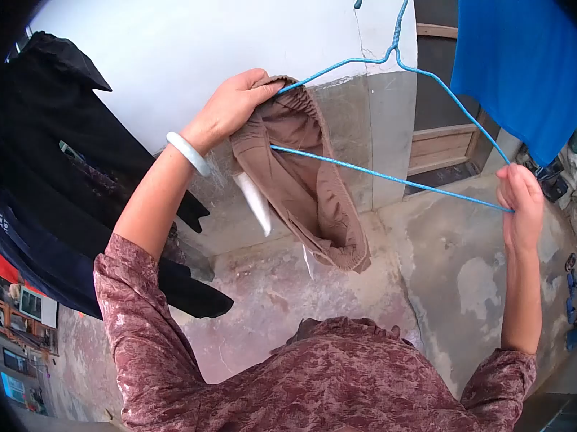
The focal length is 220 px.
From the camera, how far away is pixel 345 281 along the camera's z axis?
1382 millimetres

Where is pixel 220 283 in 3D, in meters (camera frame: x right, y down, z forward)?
(-0.536, 0.523, 1.628)

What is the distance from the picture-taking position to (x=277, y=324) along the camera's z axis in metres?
1.38

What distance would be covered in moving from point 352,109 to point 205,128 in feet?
2.79

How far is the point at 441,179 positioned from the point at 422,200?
0.990 feet

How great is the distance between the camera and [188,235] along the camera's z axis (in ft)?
4.77

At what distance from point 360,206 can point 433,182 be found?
0.69 meters

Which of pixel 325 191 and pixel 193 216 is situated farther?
pixel 193 216

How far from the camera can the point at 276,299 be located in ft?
4.74

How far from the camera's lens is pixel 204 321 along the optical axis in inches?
58.67

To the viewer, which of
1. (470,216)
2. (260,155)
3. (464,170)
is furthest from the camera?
(464,170)

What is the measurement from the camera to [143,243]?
22.6cm

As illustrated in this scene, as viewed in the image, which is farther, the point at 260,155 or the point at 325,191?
the point at 325,191

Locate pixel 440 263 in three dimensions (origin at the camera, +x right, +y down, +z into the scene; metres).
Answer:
(1.036, 0.313, 1.226)

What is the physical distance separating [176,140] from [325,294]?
4.497 ft

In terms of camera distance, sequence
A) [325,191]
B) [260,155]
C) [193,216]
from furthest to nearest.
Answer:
[193,216] → [325,191] → [260,155]

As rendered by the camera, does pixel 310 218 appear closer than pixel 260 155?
No

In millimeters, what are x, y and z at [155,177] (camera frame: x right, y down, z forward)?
(-147, -44, 210)

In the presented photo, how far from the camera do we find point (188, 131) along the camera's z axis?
0.713ft

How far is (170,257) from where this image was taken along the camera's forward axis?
0.89m

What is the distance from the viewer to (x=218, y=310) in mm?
634

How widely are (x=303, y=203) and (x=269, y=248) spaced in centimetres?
125.3

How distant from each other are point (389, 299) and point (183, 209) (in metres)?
1.27
